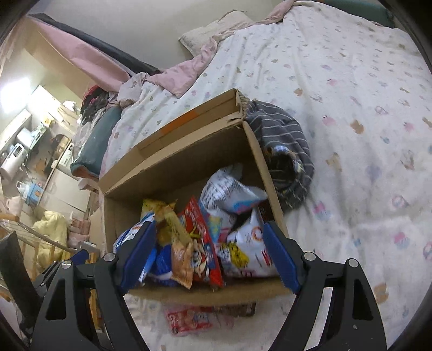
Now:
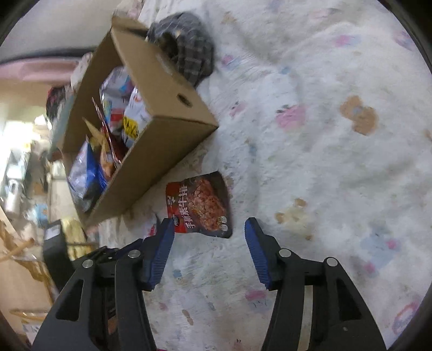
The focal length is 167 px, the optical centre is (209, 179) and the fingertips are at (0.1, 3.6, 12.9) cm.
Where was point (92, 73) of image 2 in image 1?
[190, 152]
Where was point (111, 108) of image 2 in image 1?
[220, 226]
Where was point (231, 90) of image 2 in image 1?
[315, 238]
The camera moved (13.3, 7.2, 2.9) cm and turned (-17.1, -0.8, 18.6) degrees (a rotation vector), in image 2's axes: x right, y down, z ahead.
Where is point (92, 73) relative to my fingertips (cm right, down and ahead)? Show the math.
In image 1: (190, 152)
Lens distortion: too large to triangulate
Estimated depth ≈ 16.2 cm
Right of the camera ≈ -17.3 cm
Down from the camera ≈ -15.7 cm
From the fingertips = (right, down, depth) − fingertips = (-17.3, -15.7, 16.2) − (0.1, 3.6, 12.9) = (-17.4, -19.3, 3.3) cm
Between the fingers? no
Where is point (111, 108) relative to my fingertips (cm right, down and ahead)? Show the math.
In image 1: (220, 226)
Lens distortion: too large to triangulate
Estimated depth ≈ 15.3 cm
Right of the camera ≈ -11.2 cm
Down from the camera ≈ -8.1 cm
From the fingertips = (right, down, depth) − fingertips = (-11.2, -8.1, 15.3) − (0.1, 3.6, 12.9) = (-11.3, -11.7, 2.4) cm
Between the fingers? no
